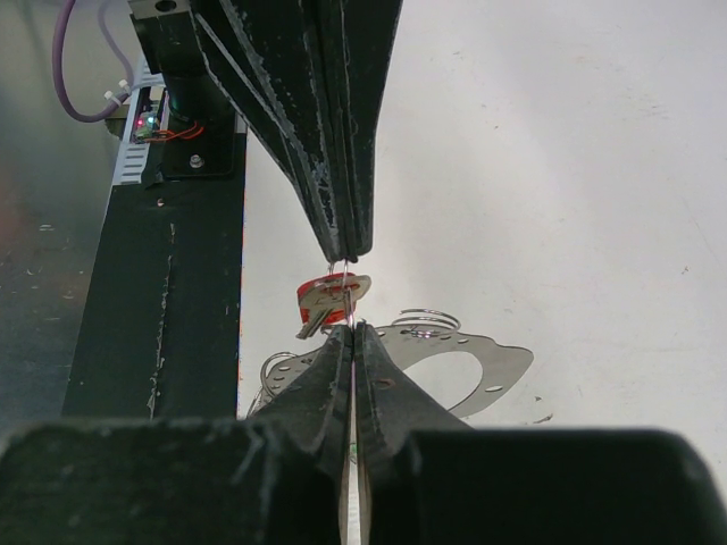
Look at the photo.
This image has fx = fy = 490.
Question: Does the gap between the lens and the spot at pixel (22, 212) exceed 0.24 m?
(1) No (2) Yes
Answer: (2)

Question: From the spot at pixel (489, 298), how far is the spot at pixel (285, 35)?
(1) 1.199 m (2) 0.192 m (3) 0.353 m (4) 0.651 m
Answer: (3)

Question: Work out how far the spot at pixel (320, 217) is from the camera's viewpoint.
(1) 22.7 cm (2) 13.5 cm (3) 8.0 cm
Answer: (2)

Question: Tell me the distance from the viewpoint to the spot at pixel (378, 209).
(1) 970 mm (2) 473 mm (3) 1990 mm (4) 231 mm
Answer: (2)

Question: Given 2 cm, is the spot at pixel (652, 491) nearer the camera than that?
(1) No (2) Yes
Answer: (1)

